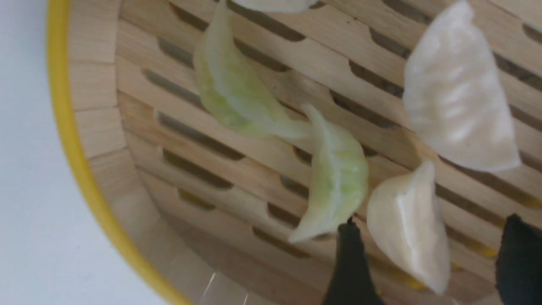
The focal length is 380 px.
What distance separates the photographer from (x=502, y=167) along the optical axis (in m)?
0.142

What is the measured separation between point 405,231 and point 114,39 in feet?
0.456

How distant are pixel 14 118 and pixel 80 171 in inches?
3.81

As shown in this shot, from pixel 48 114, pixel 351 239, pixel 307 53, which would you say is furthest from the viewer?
pixel 48 114

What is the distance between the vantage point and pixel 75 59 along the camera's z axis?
0.444 feet

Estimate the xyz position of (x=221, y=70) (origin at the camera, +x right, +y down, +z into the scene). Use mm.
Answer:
(-21, -33, 140)

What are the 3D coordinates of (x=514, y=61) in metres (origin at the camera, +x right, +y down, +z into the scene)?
(0.090, -0.038, 0.147)

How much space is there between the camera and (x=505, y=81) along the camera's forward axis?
149mm

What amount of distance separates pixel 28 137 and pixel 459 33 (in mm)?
208

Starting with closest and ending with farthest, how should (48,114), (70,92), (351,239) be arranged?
(351,239)
(70,92)
(48,114)

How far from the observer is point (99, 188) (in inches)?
5.50

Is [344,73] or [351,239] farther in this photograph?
[344,73]

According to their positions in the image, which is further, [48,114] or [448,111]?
[48,114]

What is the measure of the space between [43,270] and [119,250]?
111mm

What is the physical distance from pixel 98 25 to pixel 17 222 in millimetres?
135

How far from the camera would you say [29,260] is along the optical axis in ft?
0.719

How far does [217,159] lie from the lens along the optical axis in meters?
0.171

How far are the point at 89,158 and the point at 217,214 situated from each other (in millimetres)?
60

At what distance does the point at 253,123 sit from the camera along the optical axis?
0.143m

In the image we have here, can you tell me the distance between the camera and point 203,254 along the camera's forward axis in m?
0.179

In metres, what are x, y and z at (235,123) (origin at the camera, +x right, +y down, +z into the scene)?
(-0.016, -0.014, 0.143)

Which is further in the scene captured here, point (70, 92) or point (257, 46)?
point (257, 46)

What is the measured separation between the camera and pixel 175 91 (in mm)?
164
